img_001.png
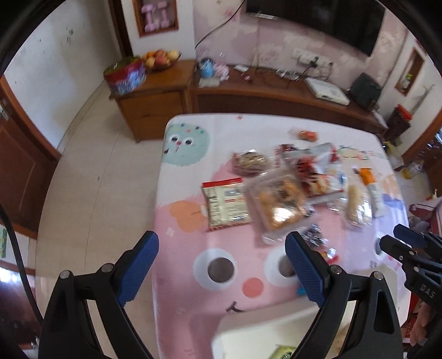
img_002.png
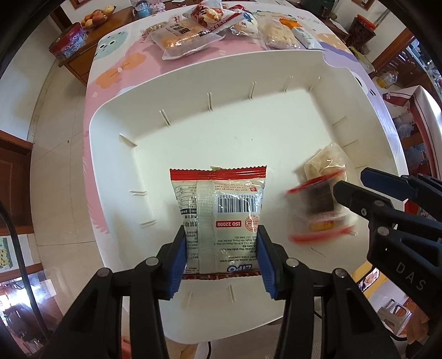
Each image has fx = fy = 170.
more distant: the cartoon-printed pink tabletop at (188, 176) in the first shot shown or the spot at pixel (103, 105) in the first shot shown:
spot at pixel (103, 105) in the first shot shown
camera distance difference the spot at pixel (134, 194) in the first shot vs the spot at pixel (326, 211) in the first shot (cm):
72.4
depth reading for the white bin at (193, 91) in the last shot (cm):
16.6
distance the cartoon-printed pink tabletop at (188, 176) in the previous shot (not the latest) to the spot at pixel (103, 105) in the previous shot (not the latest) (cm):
198.8
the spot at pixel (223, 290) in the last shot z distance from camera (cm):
18.6
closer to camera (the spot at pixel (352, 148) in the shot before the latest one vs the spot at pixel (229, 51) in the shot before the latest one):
spot at pixel (352, 148) in the shot before the latest one
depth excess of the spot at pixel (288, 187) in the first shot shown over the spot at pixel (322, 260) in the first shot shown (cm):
18.2
